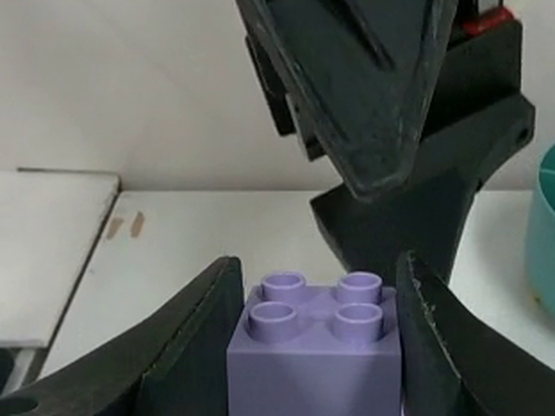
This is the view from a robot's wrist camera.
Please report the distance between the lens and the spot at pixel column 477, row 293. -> 19.4 inches.
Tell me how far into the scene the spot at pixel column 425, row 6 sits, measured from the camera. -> 7.2 inches.
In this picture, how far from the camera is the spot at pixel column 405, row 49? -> 7.0 inches.
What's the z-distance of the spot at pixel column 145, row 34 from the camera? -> 21.6 inches.
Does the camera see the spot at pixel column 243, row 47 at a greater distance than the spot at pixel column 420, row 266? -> Yes.
